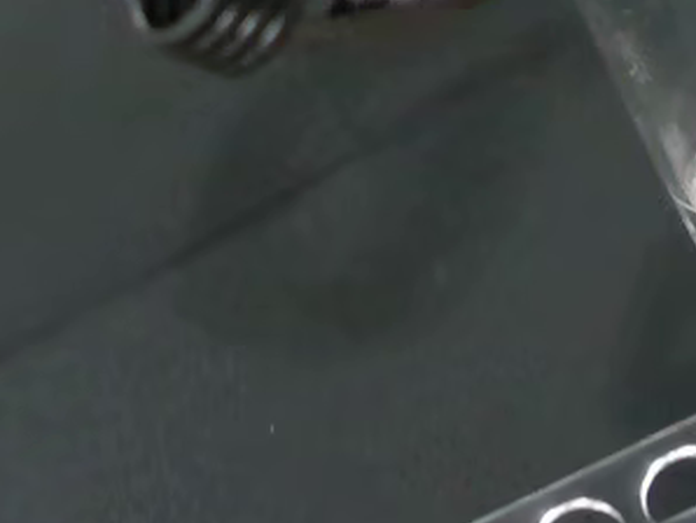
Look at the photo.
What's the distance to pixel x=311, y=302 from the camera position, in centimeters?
44.0 centimetres

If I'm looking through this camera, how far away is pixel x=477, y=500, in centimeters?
37.8 centimetres

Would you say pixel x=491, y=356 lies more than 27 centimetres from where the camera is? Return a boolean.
true

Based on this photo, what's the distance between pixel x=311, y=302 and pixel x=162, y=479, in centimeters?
7.1 centimetres

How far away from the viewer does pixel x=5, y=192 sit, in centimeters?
53.3 centimetres

